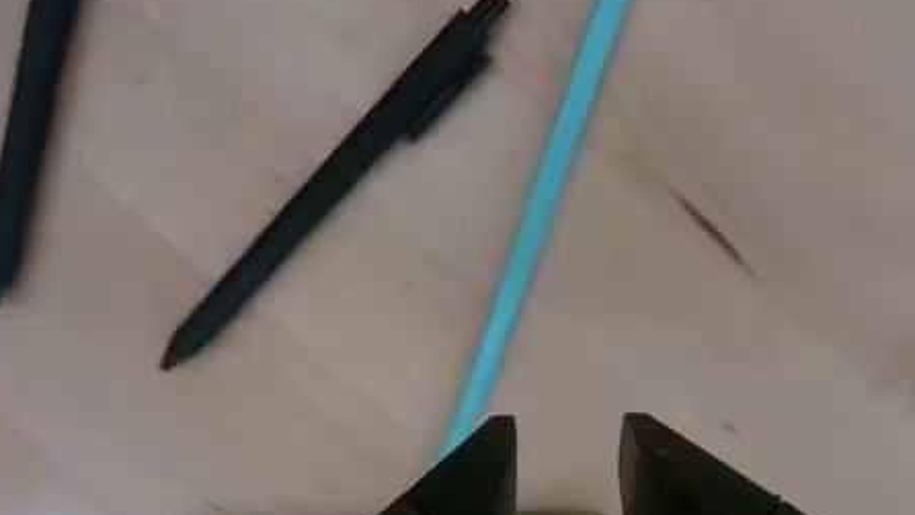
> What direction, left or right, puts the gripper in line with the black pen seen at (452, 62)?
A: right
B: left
B: left
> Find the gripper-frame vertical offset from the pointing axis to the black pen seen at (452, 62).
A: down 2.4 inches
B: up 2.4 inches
B: up 2.4 inches
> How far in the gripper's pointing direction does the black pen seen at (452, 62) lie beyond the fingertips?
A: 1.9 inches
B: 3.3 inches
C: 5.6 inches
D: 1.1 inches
B: 3.3 inches
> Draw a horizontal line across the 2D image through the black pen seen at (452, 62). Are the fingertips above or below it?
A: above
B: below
B: below
